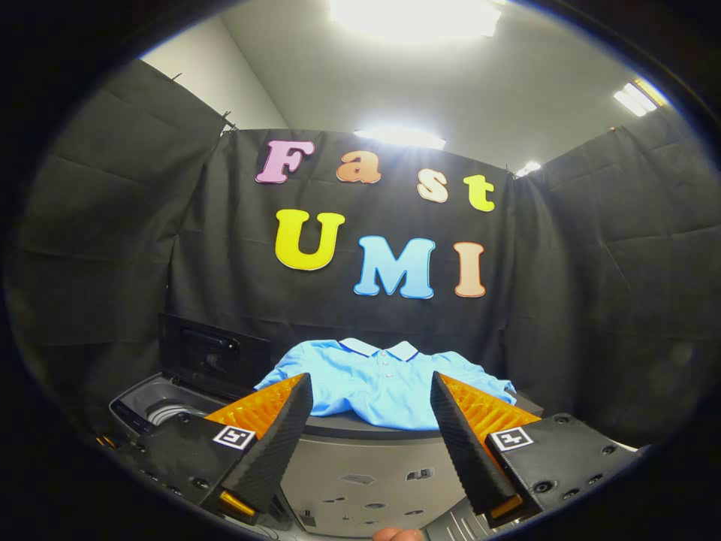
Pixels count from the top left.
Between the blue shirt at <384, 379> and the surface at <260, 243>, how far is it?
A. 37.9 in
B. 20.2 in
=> A.
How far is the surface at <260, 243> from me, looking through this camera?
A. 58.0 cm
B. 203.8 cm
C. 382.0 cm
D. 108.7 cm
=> D.
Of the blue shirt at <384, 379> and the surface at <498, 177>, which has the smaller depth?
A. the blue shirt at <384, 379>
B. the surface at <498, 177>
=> A.
